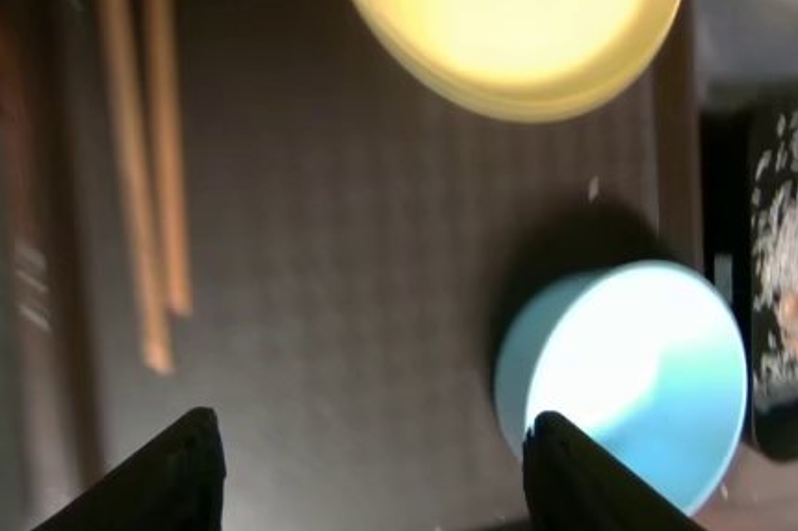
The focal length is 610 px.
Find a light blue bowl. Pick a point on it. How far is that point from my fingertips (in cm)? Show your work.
Where the fingertips would meet: at (369, 441), depth: about 9.5 cm
Light blue bowl: at (624, 357), depth: about 30.6 cm
Ahead = object depth - fingertip depth = 30.6 - 9.5 = 21.1 cm
Right of the fingertips: about 12.7 cm
Down from the fingertips: about 3.2 cm
Straight-line distance = sqrt(ahead^2 + right^2 + down^2) = sqrt(21.1^2 + 12.7^2 + 3.2^2) = 24.8 cm
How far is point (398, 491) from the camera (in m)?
0.27
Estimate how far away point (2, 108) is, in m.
0.21
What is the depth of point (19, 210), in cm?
21.5
